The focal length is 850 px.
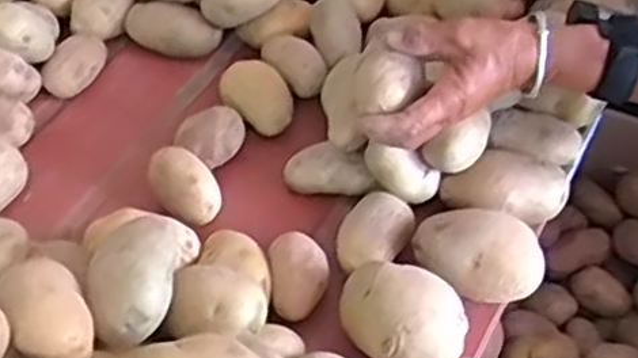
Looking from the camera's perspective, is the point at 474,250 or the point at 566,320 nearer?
the point at 474,250

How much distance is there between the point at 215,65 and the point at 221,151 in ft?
0.431

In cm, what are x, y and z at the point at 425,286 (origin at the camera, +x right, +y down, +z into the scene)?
(7.5, 7.6, 58.8)

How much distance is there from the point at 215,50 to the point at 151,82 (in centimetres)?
6.7

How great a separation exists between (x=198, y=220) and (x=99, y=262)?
5.25 inches

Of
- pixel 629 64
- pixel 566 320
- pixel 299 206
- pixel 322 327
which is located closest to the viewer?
pixel 629 64

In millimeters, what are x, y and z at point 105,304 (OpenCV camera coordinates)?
(-134, 79, 531)

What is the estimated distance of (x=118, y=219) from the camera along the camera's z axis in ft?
2.078

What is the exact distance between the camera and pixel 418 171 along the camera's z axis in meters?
0.654

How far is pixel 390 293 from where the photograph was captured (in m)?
0.581

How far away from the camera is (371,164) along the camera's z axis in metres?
0.666

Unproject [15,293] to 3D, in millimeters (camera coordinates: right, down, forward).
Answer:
(-180, 68, 503)

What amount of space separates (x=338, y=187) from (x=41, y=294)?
270 mm

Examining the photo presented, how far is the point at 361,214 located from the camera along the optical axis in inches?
25.31

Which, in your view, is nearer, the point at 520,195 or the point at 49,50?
the point at 520,195

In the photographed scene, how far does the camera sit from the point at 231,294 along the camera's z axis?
0.556m

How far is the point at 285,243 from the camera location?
2.111ft

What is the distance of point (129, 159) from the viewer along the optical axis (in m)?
0.747

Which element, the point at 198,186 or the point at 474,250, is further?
the point at 198,186

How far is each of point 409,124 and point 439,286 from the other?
116 millimetres

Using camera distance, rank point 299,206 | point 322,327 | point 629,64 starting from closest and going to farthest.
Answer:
1. point 629,64
2. point 322,327
3. point 299,206

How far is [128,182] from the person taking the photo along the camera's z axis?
738 millimetres

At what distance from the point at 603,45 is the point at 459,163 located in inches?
5.41
